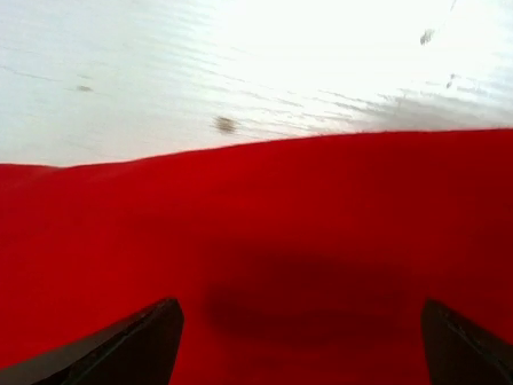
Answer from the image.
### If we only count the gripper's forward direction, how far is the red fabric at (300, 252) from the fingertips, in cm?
2.1

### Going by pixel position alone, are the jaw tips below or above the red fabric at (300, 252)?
below

